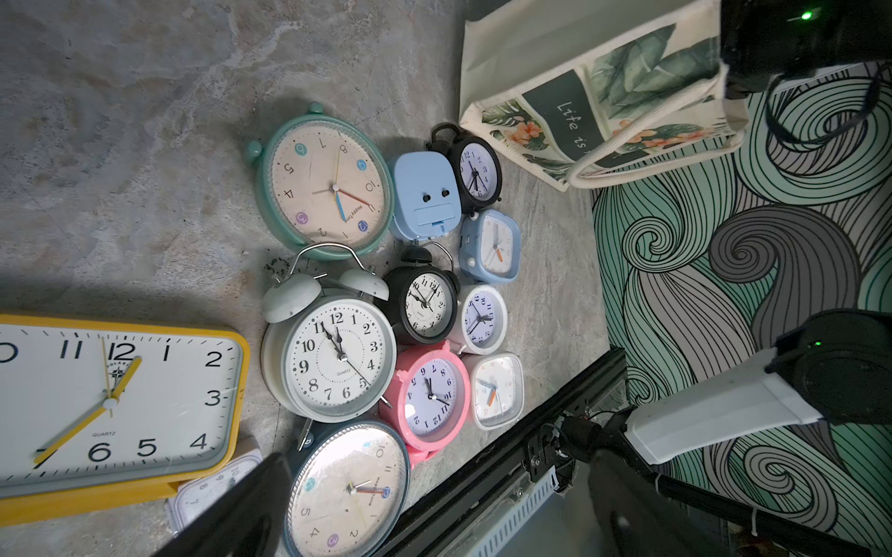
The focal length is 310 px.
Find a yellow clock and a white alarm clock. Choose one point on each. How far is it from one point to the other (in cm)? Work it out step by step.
Yellow clock: pixel (122, 397), depth ≈ 20.5 cm
White alarm clock: pixel (330, 345), depth ≈ 27.4 cm
Difference across the image ≈ 11.4 cm
Depth difference = 27.4 − 20.5 = 6.9 cm
Straight-line distance = √(difference across the image² + depth difference²) = √(11.4² + 6.9²) = 13.3 cm
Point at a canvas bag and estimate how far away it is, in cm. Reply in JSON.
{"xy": [593, 82], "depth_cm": 33.4}
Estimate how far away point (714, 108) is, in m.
0.336
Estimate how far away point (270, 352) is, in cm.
26.6
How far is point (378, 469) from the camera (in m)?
0.312
